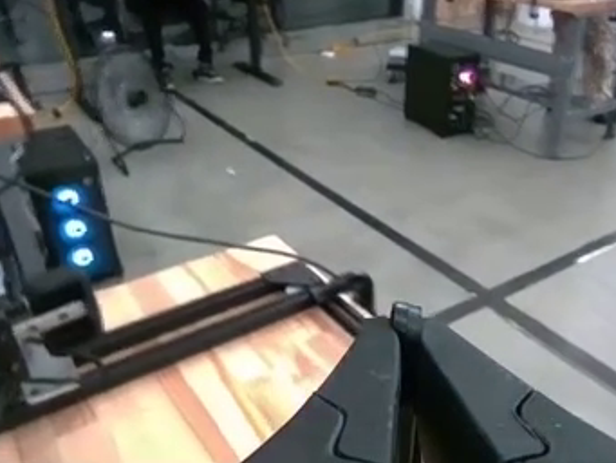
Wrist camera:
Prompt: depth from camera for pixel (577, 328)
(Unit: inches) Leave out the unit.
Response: 77.2

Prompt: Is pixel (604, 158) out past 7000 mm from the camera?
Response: no

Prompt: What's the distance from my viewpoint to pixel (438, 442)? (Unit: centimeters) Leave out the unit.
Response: 8.3

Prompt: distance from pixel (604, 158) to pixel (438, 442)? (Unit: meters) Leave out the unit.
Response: 3.568

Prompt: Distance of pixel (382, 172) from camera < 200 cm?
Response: no

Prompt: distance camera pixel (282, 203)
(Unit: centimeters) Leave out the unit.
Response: 284.9

